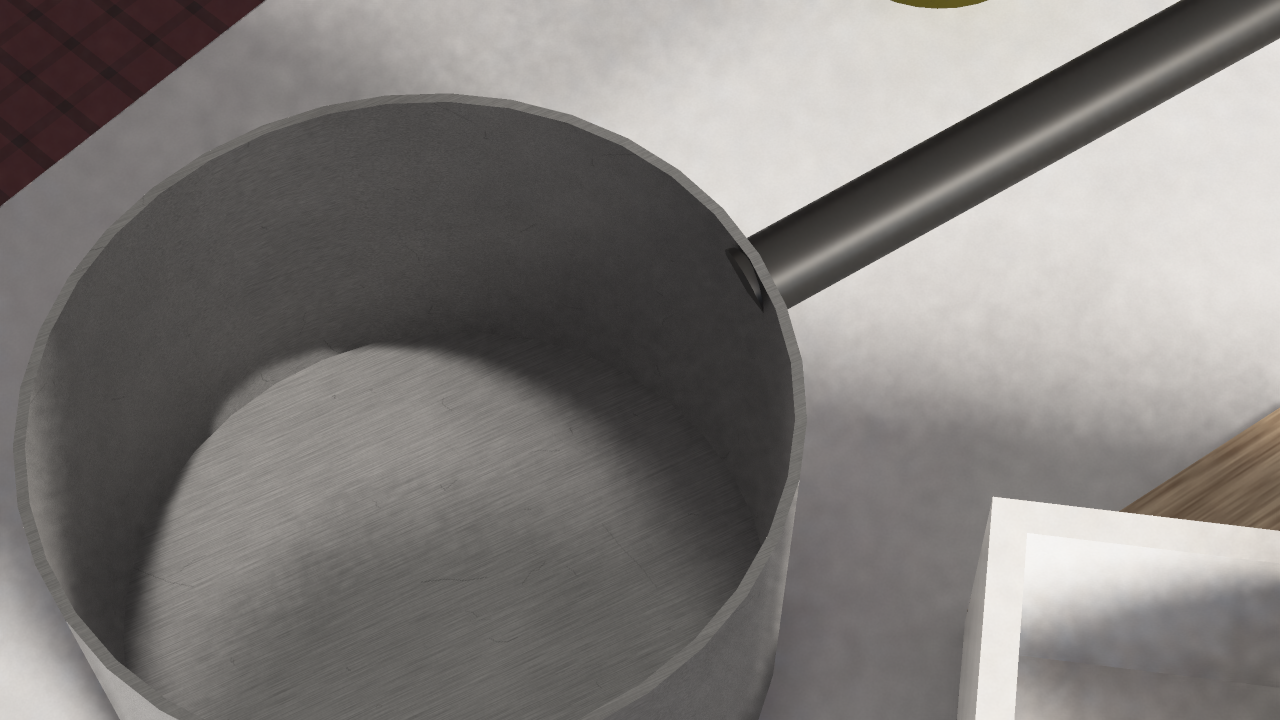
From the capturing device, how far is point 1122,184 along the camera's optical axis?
78.9cm

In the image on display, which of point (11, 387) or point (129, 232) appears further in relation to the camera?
point (11, 387)

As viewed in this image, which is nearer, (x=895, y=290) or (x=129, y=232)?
(x=129, y=232)

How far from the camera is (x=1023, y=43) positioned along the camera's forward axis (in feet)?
2.69

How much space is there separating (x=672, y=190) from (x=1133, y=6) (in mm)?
248

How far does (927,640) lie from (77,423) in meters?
0.25

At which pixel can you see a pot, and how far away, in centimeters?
(475, 402), 74.3 centimeters

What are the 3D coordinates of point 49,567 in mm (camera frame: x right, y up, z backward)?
(-143, -50, -589)

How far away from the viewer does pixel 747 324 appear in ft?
2.16

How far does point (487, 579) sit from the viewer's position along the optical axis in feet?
2.33

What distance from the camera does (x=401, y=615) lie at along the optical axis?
2.311 feet

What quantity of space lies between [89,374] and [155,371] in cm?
3.8

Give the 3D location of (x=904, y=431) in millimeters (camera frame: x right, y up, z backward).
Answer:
(81, -22, -740)

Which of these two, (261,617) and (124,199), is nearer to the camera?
(261,617)

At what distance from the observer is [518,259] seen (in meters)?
0.72

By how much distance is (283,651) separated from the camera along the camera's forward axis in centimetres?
69.9

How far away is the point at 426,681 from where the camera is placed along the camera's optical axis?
69.3cm

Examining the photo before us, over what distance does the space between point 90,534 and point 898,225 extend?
0.24 metres
